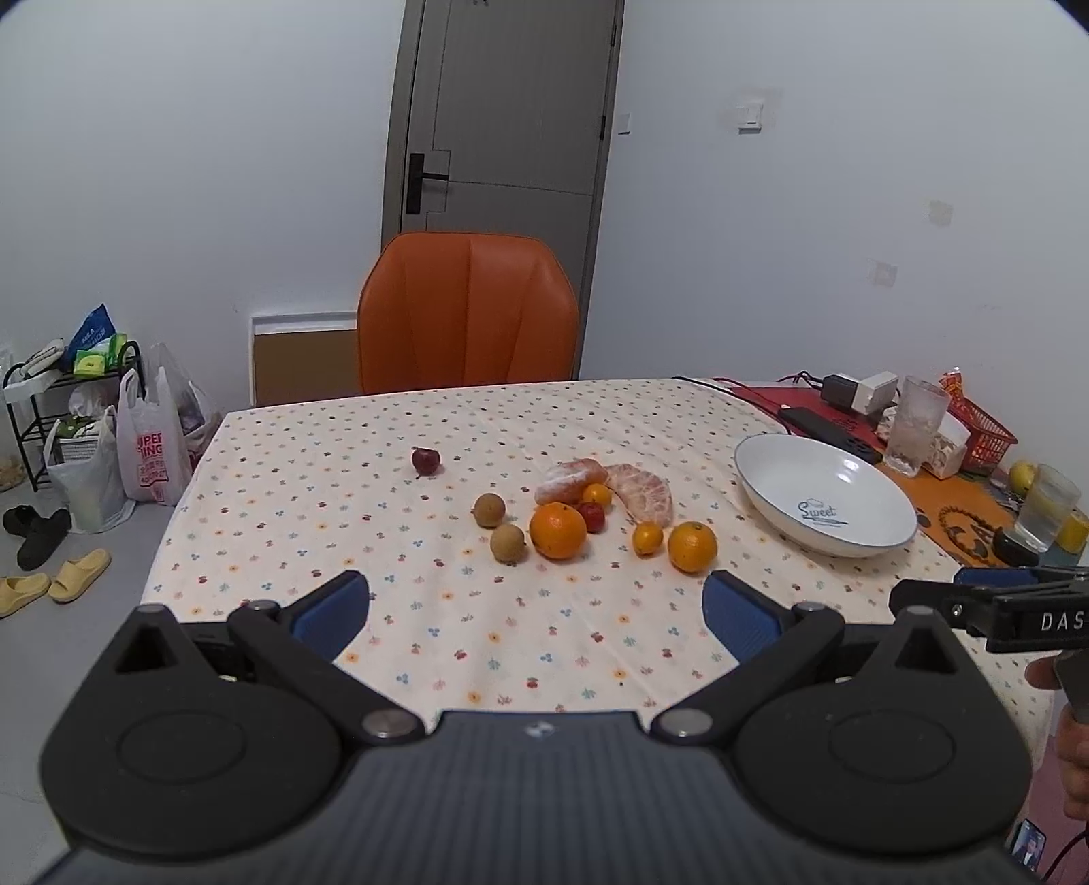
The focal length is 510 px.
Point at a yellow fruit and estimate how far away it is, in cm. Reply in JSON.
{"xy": [693, 545], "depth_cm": 36.1}
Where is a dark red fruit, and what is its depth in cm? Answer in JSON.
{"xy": [425, 459], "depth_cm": 45.0}
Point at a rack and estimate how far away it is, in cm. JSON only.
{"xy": [130, 351], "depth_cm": 138.0}
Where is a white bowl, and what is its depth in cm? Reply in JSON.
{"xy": [837, 505], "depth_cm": 46.7}
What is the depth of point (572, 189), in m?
1.88
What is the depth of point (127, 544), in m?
1.25
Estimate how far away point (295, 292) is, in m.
1.68
